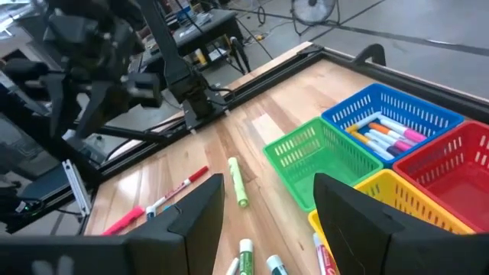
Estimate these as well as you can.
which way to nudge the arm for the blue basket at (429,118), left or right For the blue basket at (429,118), it's right.
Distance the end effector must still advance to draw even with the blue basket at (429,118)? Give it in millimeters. Roughly 236 mm.
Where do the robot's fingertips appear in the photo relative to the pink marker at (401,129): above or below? In the photo, the robot's fingertips are below the pink marker at (401,129).
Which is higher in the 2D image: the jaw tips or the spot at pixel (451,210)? In the 2D image, the jaw tips appear higher than the spot at pixel (451,210).
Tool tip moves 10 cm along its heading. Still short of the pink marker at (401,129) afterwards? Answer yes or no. yes
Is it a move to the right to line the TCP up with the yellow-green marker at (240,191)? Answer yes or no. no
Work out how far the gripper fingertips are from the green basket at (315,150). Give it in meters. The gap is 0.35 m.
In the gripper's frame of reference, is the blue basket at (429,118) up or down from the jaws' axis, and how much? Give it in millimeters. In the gripper's own frame, the vertical correction needed to align with the blue basket at (429,118) is 38 mm down.
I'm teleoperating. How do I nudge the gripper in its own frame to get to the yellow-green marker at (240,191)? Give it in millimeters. You'd move 20 mm to the left, 175 mm down and 268 mm forward.
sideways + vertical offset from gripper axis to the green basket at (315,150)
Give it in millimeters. To center the green basket at (315,150) on the tool axis, the gripper moves 111 mm to the right and 116 mm down.
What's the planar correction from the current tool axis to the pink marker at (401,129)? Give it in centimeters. The alignment correction needed for the pink marker at (401,129) in the gripper frame is 22 cm to the right and 6 cm down.
